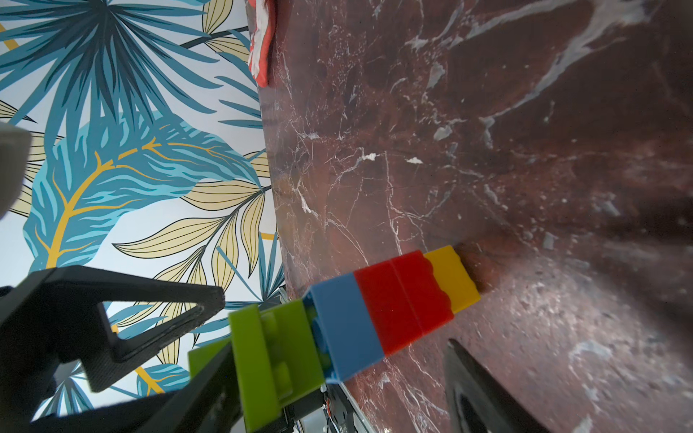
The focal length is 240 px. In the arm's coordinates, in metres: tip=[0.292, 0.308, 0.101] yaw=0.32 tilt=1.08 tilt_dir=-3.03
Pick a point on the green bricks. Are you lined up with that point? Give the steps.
Green bricks: at (274, 349)
Where the gripper would land if it went straight down: (464, 297)
Error right in the image ≈ -0.004 m
Error up in the image ≈ 0.009 m, ignoring height (the point only appears below the landing spot because of the viewpoint)
Image right, in the arm's axes = (cos(yaw), sin(yaw)) = (cos(0.32), sin(0.32)) = (0.949, 0.315)
Image up, in the arm's axes = (-sin(yaw), cos(yaw)) = (-0.315, 0.949)
Move = error right * image right + error up * image up = -0.004 * (0.949, 0.315) + 0.009 * (-0.315, 0.949) = (-0.007, 0.007) m
Goal = tip + move = (0.292, 0.308) + (-0.007, 0.007) = (0.285, 0.315) m
Length of the move = sqrt((-0.007)^2 + 0.007^2) = 0.010 m
Lined up (within 0.02 m)? 0.010 < 0.02, so yes
